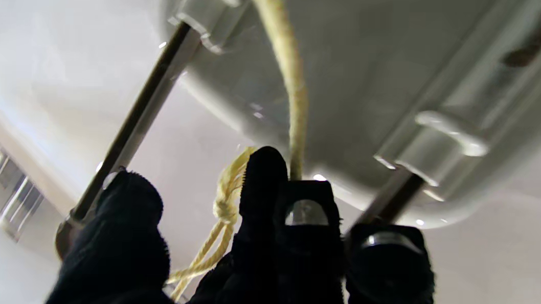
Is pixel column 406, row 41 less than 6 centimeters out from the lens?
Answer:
No
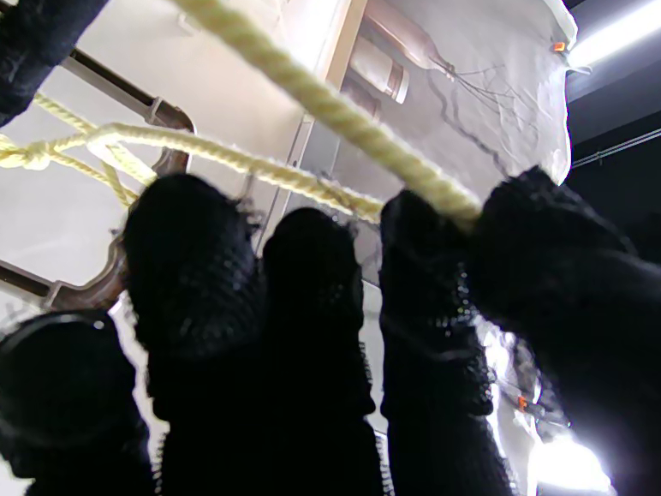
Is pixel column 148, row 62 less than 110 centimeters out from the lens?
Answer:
Yes
